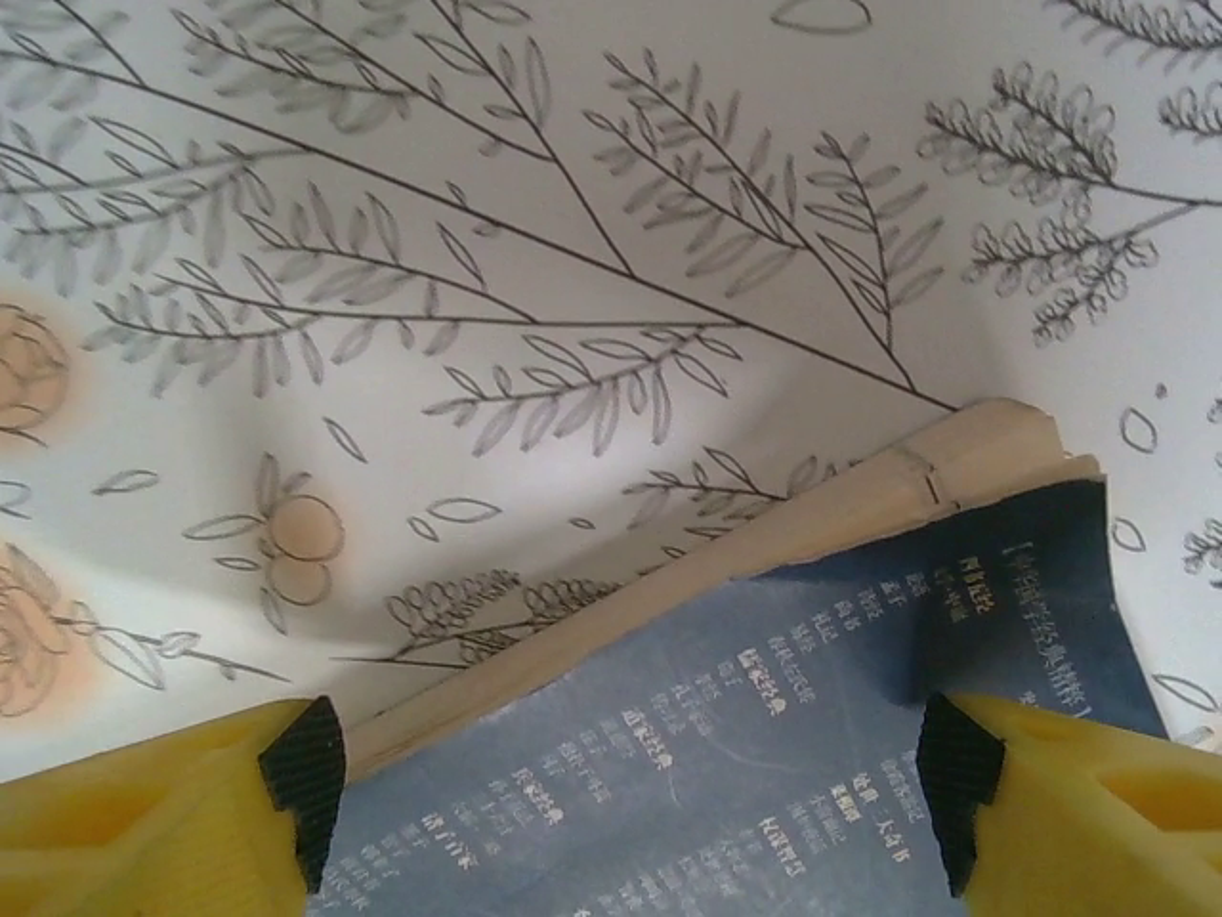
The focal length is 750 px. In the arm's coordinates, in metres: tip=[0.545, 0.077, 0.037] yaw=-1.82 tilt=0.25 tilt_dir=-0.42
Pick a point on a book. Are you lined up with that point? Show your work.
Book: at (764, 726)
Going straight down, the gripper lands at: (630, 714)
Gap right in the image ≈ 0.018 m
Gap up in the image ≈ -0.003 m
Image right, in the arm's axes = (cos(yaw), sin(yaw)) = (cos(-1.82), sin(-1.82)) = (-0.247, -0.969)
Image up, in the arm's axes = (-sin(yaw), cos(yaw)) = (0.969, -0.247)
Move = gap right × image right + gap up × image up = 0.018 × (-0.247, -0.969) + (-0.003) × (0.969, -0.247) = (-0.007, -0.017) m
Target = tip + move = (0.545, 0.077) + (-0.007, -0.017) = (0.538, 0.060) m
Length of the move = √((-0.007)² + (-0.017)²) = 0.018 m
Lined up (within 0.02 m)? 0.018 < 0.02, so yes
